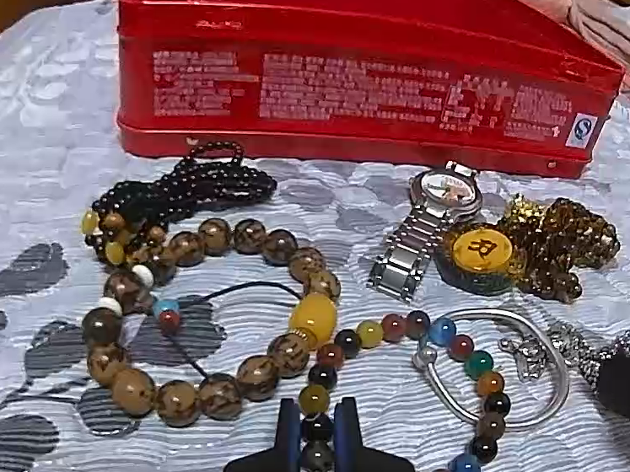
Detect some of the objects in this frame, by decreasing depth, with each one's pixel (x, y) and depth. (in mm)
silver wristwatch: [447, 195]; 204 mm
black bead necklace: [195, 184]; 180 mm
silver bangle: [424, 360]; 144 mm

